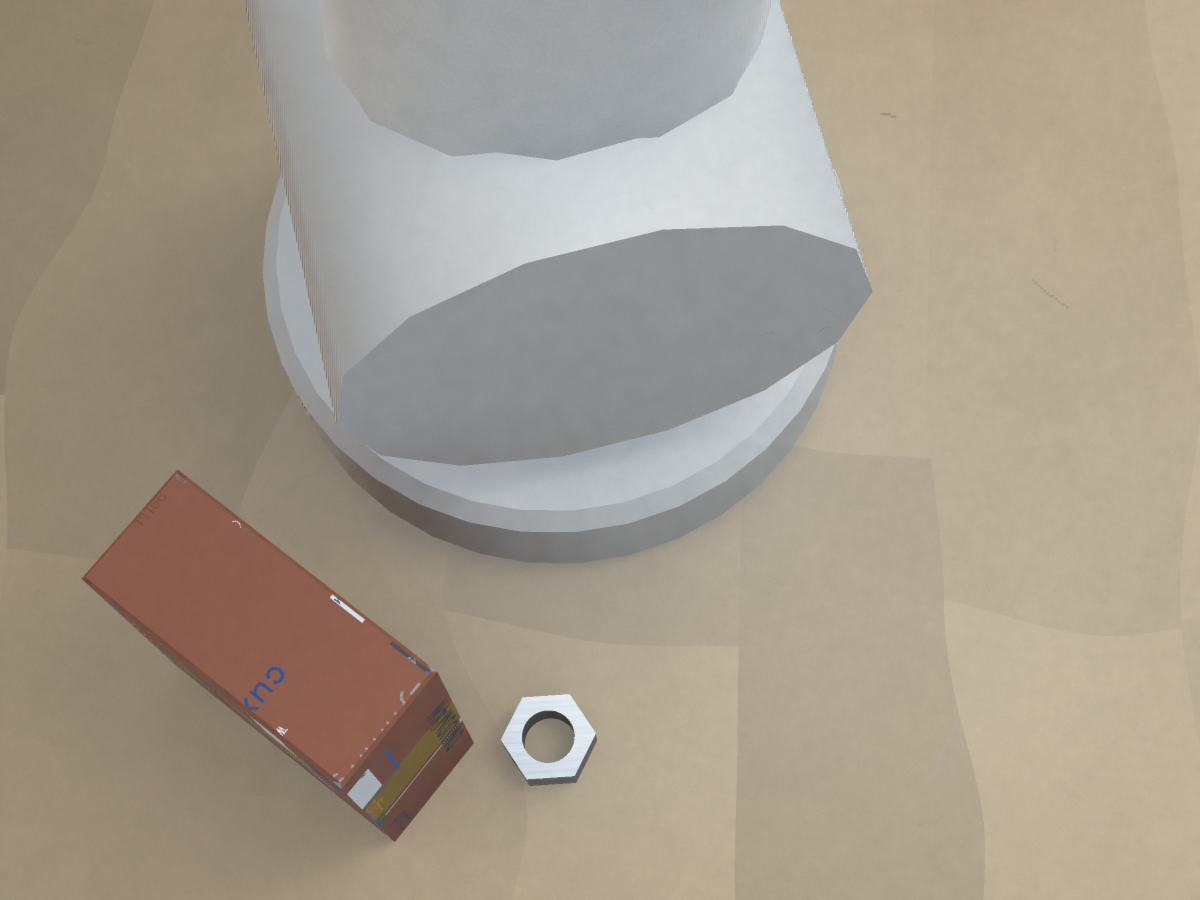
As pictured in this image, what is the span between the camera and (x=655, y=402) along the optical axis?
420 millimetres

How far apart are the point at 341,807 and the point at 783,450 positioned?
0.14 meters

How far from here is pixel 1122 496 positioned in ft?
1.59

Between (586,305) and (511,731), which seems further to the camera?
(511,731)

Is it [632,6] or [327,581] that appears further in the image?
[327,581]

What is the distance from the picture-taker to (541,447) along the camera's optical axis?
0.43m

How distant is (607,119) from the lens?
335mm

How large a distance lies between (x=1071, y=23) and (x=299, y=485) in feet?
0.78

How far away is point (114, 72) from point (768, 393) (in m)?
0.20

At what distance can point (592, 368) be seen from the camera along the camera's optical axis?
1.286ft

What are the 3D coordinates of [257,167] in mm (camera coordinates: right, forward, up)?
(-90, 521, 75)

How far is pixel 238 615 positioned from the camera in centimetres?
39.8

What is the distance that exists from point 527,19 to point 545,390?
0.11 meters

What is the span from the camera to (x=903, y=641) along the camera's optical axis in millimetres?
475

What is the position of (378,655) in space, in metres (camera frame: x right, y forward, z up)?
(-0.044, 0.394, -0.041)

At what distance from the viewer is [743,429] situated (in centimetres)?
45.7

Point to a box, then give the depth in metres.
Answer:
(284, 653), 0.395 metres

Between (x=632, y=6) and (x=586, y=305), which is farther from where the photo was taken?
(x=586, y=305)
